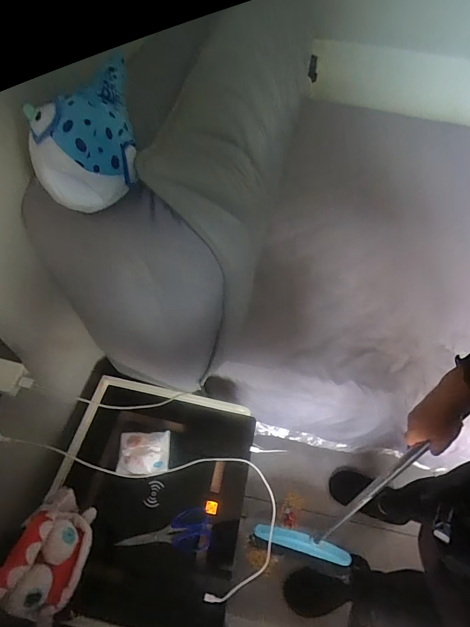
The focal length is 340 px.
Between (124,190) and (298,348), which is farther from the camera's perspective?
(298,348)

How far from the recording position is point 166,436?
2.535 feet

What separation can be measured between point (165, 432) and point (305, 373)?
41.2cm

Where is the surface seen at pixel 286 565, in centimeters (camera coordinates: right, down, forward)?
(14.3, 69.6, 95.3)

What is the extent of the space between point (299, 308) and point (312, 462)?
1.723 feet

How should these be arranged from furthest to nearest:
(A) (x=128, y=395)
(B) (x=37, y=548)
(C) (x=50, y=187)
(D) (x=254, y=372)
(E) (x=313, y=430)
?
1. (E) (x=313, y=430)
2. (D) (x=254, y=372)
3. (A) (x=128, y=395)
4. (B) (x=37, y=548)
5. (C) (x=50, y=187)

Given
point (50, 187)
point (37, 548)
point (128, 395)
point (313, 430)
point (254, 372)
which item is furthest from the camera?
point (313, 430)

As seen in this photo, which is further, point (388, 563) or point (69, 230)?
point (388, 563)

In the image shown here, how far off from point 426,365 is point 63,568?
99.3cm

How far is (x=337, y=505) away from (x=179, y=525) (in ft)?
2.14

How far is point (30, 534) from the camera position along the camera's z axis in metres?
0.55

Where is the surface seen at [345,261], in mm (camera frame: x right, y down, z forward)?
(427, -203, 1334)

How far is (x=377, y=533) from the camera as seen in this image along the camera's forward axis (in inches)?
41.69

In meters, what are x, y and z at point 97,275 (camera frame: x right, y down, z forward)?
(-0.196, -0.055, 0.489)

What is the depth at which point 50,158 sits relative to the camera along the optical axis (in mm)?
401

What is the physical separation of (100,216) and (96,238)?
29mm

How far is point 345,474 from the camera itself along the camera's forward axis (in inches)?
45.61

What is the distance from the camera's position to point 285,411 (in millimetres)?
1015

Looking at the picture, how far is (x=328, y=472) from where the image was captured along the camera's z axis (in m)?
1.16

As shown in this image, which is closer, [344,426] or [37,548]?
[37,548]

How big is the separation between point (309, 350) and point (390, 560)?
2.179 feet

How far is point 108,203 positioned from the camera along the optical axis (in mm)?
445

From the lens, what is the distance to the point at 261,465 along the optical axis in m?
1.15
